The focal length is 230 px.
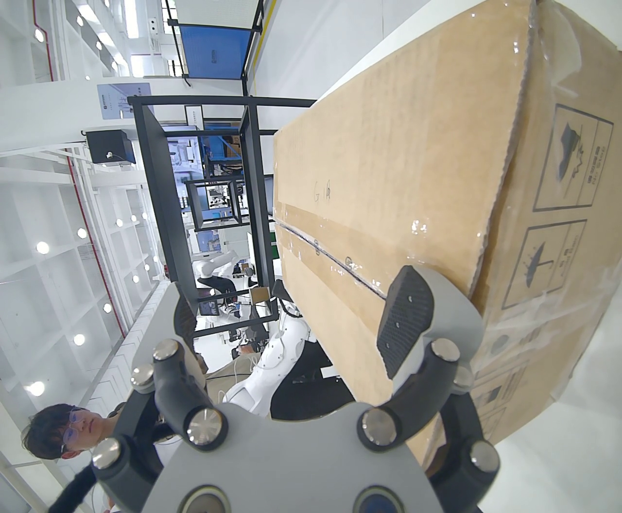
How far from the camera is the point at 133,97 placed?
652 millimetres

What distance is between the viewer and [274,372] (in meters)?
0.563

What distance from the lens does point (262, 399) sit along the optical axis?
1.880 ft

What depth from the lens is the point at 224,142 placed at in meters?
3.824

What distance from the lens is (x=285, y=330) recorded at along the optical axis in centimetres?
54.7

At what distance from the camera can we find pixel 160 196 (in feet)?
2.441

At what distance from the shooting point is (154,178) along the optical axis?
2.348 ft
